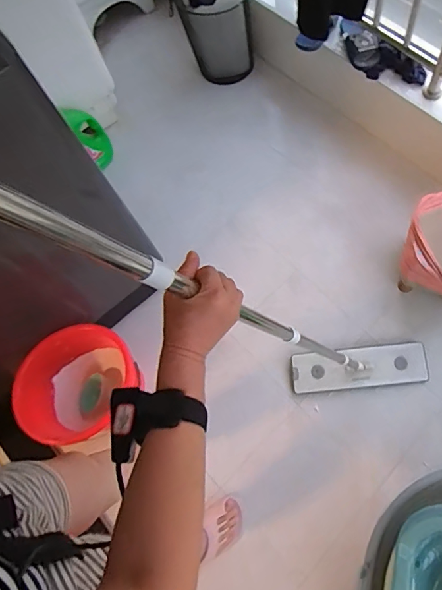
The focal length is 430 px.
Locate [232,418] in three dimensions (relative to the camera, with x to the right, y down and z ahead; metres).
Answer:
(0.044, 0.326, 1.228)

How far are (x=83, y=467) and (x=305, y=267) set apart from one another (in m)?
0.939

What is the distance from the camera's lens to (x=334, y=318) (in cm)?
134.7

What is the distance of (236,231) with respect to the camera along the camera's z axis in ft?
5.239

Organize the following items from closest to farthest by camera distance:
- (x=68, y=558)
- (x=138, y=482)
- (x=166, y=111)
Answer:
(x=138, y=482) → (x=68, y=558) → (x=166, y=111)

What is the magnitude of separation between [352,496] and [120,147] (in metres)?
1.411

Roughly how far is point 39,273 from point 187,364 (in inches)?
33.00

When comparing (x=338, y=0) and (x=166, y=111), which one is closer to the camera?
(x=338, y=0)

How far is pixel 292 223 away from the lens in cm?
157.4

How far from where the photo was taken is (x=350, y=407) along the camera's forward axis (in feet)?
3.948

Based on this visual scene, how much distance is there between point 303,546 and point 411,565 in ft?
1.058

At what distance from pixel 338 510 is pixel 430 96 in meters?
1.244

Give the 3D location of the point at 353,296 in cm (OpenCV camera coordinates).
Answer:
(44.5, -0.3, 137.1)

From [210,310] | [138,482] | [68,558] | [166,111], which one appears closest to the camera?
[138,482]

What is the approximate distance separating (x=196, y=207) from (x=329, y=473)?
1.001 metres

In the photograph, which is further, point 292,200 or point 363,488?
point 292,200

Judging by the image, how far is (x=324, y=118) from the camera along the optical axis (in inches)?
63.43

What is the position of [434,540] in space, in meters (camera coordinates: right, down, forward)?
(0.458, 0.513, 0.902)

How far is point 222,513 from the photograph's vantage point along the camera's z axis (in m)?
1.147

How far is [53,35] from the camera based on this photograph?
1.361m

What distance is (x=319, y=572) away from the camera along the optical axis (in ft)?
3.682

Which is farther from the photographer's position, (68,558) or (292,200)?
(292,200)

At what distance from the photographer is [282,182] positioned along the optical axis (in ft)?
5.384
